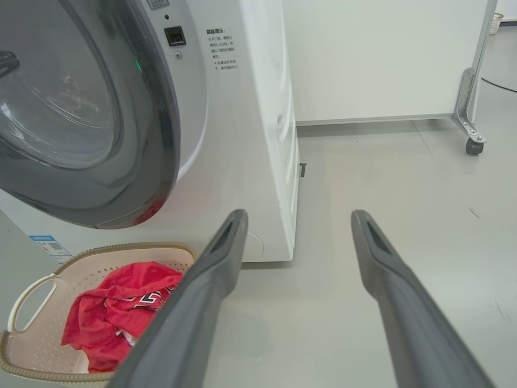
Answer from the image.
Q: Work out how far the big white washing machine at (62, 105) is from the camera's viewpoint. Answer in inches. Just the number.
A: 16.0
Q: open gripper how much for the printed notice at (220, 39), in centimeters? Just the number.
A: 3.1
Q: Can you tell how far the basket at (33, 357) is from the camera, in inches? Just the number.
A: 14.7
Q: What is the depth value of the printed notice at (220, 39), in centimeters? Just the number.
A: 29.7
